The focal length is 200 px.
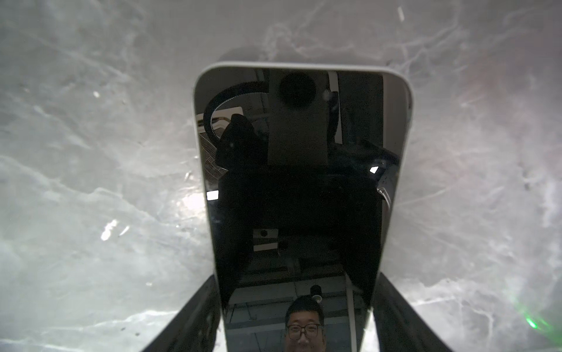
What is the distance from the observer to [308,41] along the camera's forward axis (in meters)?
0.064

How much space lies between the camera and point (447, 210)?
0.087 m

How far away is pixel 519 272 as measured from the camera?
10.1 centimetres

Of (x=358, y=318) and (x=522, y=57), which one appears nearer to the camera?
(x=522, y=57)

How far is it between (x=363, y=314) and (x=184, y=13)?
11.8cm

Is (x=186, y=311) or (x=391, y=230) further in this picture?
(x=391, y=230)

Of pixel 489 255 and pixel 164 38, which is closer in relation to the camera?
pixel 164 38

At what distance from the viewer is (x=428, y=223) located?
8.9cm

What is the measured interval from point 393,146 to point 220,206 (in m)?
0.073

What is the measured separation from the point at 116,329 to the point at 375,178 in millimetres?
148

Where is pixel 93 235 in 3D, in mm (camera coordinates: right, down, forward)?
(-86, 26, 84)

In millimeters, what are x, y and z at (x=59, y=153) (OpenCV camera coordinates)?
(-87, -6, 73)

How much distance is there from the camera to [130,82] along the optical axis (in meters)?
0.066

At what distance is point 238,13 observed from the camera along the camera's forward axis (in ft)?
0.201

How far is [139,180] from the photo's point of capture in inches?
3.04

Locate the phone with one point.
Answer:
(300, 182)

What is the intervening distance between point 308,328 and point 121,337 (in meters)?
0.101

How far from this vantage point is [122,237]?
8.5 centimetres
